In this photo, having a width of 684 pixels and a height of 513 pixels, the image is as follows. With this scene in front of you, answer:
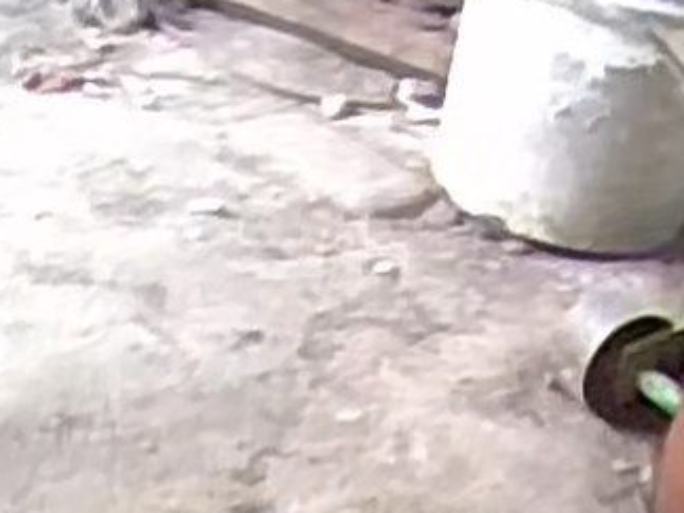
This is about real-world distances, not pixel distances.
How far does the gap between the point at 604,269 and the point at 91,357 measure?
42.5 centimetres

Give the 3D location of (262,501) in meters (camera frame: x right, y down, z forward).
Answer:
(-0.050, 0.155, 0.998)

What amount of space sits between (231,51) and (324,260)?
410 mm

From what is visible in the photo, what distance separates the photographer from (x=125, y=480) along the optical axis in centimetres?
99.6

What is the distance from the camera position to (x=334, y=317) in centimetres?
120.0

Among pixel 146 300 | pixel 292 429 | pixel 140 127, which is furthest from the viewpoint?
pixel 140 127

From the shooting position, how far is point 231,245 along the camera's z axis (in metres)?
1.30

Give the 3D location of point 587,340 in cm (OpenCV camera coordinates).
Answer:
(17.0, 5.8, 111.5)

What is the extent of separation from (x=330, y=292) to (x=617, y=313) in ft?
0.74

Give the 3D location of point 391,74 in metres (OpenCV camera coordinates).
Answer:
(0.050, -0.183, 1.591)

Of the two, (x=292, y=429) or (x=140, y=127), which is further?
(x=140, y=127)

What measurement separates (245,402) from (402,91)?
22.30 inches

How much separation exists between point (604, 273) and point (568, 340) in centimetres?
17.1

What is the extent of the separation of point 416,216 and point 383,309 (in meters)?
0.14

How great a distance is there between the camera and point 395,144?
1.47 metres

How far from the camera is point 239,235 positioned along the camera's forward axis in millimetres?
1310

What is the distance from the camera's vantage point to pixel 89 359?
1.12 m

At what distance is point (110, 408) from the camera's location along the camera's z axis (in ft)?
3.48

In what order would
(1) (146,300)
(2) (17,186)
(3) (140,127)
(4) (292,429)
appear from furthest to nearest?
(3) (140,127) → (2) (17,186) → (1) (146,300) → (4) (292,429)

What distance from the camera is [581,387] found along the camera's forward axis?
1.12 metres

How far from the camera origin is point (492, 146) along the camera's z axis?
1.36m

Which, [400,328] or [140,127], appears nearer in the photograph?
[400,328]
